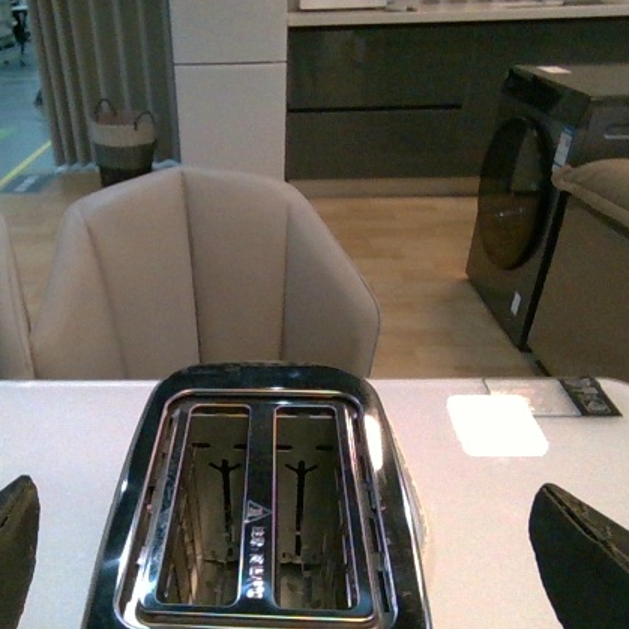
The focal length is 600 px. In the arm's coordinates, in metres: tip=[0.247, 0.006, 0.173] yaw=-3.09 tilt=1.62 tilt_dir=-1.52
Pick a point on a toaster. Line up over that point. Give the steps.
Toaster: at (257, 526)
Spot straight below the gripper: below the picture
Error right in the picture ≈ -0.002 m
Error up in the picture ≈ 0.145 m
Picture right, in the arm's axes = (cos(yaw), sin(yaw)) = (cos(-3.09), sin(-3.09)) = (-0.999, -0.052)
Picture up, in the arm's axes = (-sin(yaw), cos(yaw)) = (0.052, -0.999)
Move = error right × picture right + error up × picture up = -0.002 × (-0.999, -0.052) + 0.145 × (0.052, -0.999) = (0.010, -0.145) m
Target = tip + move = (0.247, 0.006) + (0.010, -0.145) = (0.257, -0.139) m
Length of the move = √(0.010² + (-0.145)²) = 0.145 m
Lined up already (within 0.02 m)? 0.145 ≥ 0.02, so no
